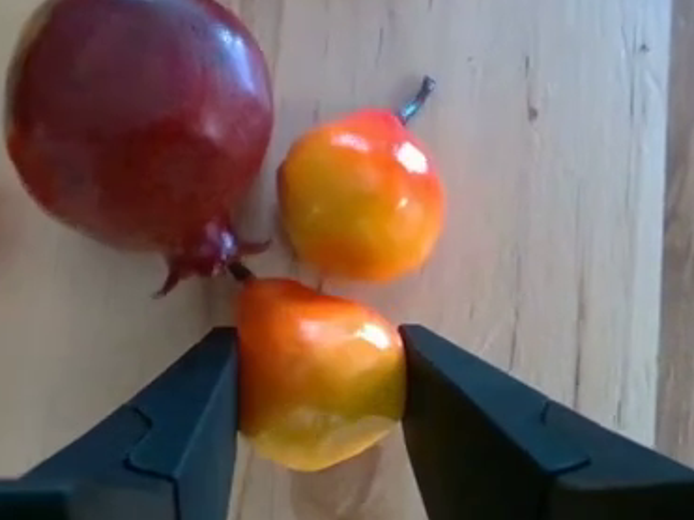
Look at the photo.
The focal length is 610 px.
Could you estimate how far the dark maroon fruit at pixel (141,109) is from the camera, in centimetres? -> Roughly 8.1cm from the viewpoint.
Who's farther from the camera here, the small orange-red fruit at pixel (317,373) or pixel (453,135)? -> Farther: pixel (453,135)
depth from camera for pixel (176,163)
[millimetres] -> Depth: 85mm.
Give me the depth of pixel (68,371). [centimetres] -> Looks like 11.7cm.
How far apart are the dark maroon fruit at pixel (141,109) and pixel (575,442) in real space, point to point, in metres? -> Just about 0.068m.
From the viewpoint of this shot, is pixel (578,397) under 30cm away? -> Yes.
